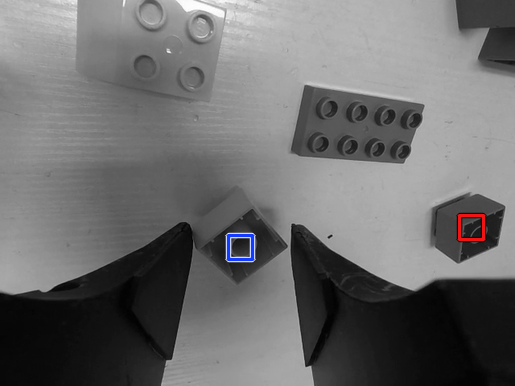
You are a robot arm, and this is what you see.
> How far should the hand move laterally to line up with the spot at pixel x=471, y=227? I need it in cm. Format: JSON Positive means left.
{"left_cm": -14.0}
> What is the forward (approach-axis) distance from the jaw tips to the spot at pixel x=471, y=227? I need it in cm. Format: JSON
{"result_cm": 2.6}
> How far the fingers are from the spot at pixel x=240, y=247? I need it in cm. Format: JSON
{"result_cm": 0.7}
